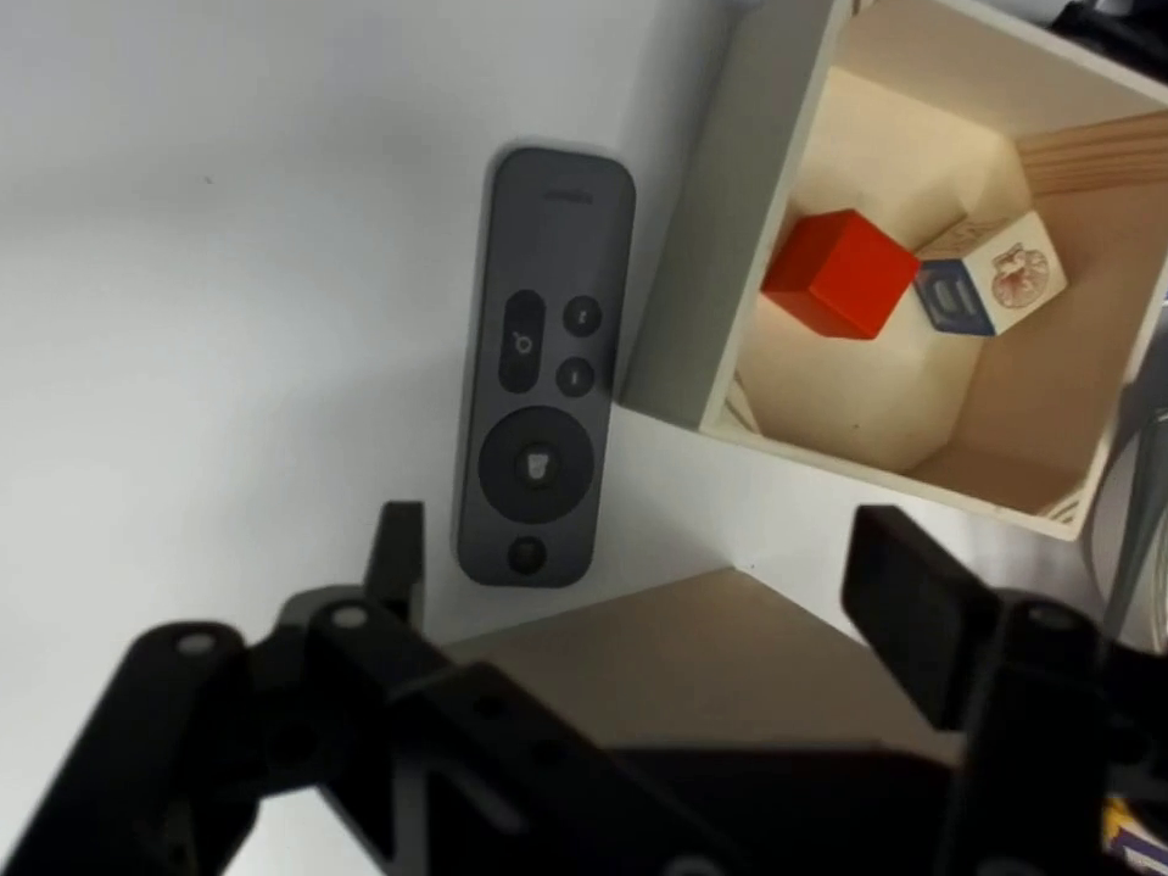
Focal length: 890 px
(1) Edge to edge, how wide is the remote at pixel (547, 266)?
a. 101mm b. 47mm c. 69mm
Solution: b
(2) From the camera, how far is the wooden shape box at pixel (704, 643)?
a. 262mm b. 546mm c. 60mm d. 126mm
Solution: a
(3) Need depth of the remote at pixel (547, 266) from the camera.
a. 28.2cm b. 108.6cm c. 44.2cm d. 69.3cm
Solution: a
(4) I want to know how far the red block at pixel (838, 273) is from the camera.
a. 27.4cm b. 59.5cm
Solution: a
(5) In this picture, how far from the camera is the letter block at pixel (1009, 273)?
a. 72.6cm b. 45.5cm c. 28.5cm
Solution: c
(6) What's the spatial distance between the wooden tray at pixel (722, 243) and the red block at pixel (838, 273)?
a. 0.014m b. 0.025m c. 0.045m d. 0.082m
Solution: c
